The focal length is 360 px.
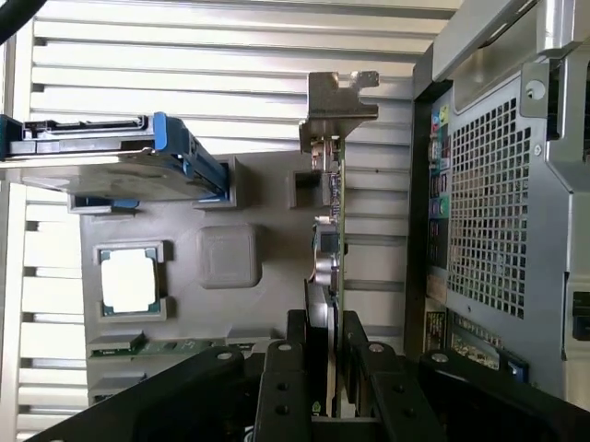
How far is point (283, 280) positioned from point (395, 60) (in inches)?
8.40

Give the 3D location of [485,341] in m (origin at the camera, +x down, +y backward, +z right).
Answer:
(0.065, -0.202, 0.107)

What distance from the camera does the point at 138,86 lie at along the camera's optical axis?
315 millimetres

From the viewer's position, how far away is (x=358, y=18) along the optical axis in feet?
1.026

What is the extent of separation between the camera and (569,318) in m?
0.143

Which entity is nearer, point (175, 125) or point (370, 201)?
point (175, 125)

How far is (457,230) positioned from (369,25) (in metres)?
0.196

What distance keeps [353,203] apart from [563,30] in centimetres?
18.7

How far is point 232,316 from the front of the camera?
30.6 centimetres

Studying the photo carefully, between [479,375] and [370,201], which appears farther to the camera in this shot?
[370,201]

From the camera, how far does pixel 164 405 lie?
8.3 cm

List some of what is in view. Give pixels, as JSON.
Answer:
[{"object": "gpu", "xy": [331, 231]}, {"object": "holder", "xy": [226, 259]}]

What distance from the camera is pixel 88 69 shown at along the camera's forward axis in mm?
316

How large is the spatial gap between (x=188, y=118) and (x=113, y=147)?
0.174 m

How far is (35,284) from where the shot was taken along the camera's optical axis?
31.4 cm

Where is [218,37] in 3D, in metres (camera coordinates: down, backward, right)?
(-0.164, -0.315, -0.067)

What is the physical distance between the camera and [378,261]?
31.4 cm
